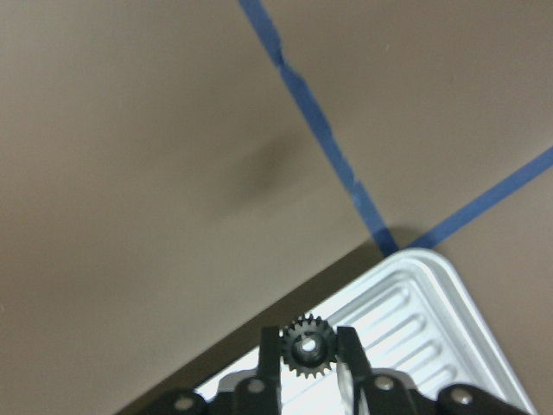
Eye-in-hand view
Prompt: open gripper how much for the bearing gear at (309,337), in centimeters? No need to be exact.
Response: Around 2 centimeters.

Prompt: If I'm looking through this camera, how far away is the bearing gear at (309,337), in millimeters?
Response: Around 144 millimeters.

